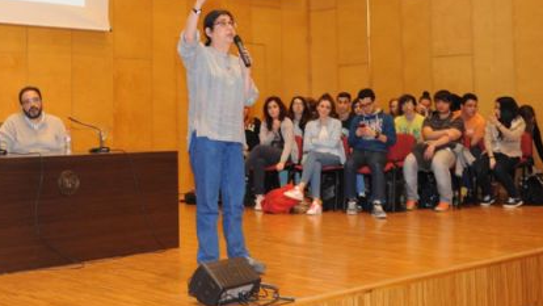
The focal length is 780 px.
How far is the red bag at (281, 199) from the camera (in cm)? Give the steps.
Edges: (262, 201), (300, 201)
True size ≈ 33.6 cm
Apparent size = 300 − 262 = 38 px
Depth = focal length × true size ÷ apparent size = 780 × 33.6 ÷ 38 = 689.7 cm
